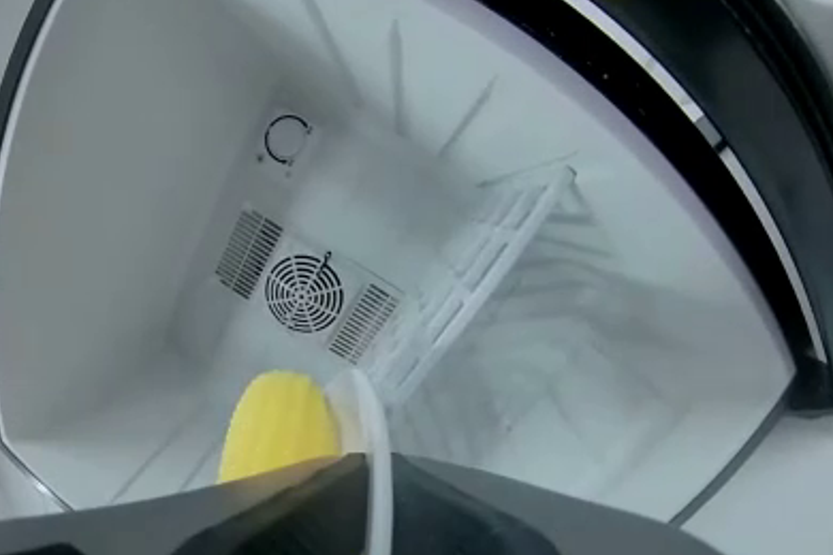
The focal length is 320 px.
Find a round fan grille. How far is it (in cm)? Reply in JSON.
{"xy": [306, 297], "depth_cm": 32.1}
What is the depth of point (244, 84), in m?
0.23
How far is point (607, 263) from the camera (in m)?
0.20
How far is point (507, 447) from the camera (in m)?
0.29
